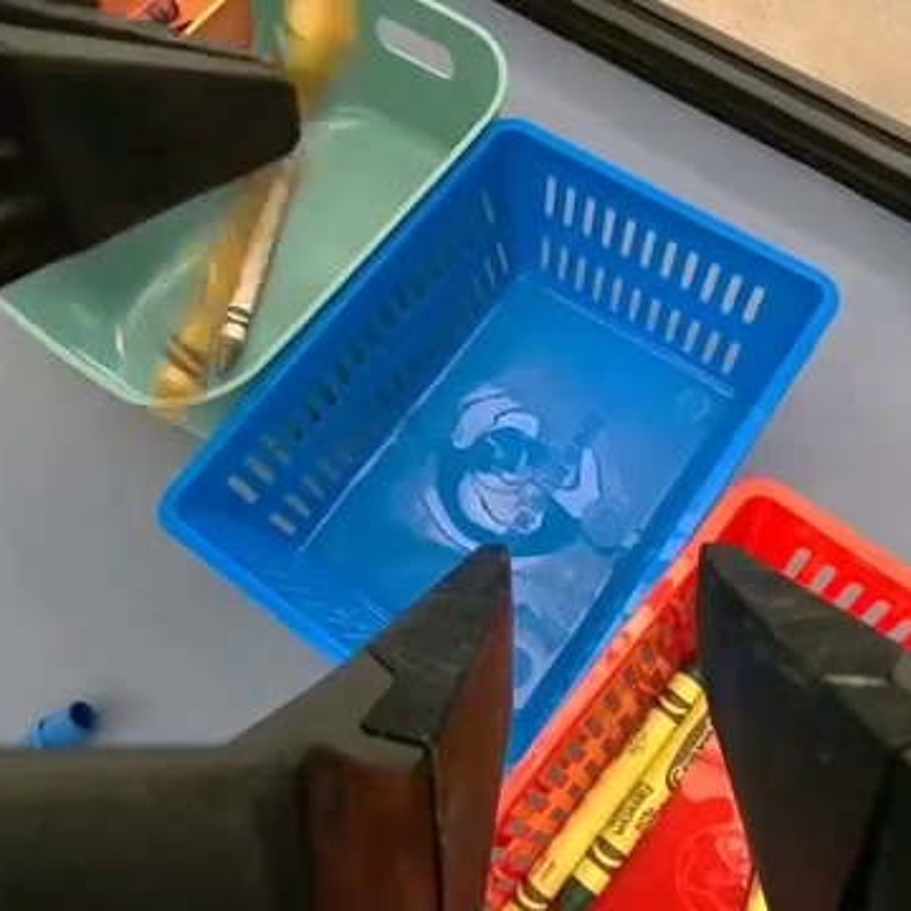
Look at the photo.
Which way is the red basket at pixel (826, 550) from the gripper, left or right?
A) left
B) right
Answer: B) right
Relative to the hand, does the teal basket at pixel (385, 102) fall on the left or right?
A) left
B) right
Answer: A) left
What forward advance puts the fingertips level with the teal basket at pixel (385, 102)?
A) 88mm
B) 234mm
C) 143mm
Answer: B) 234mm
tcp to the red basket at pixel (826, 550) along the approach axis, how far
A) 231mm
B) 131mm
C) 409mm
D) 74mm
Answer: D) 74mm
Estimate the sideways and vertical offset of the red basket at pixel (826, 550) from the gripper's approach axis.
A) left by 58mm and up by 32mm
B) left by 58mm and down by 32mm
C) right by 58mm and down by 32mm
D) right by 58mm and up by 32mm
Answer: C) right by 58mm and down by 32mm
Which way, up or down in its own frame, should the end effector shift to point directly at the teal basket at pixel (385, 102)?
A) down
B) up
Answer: B) up
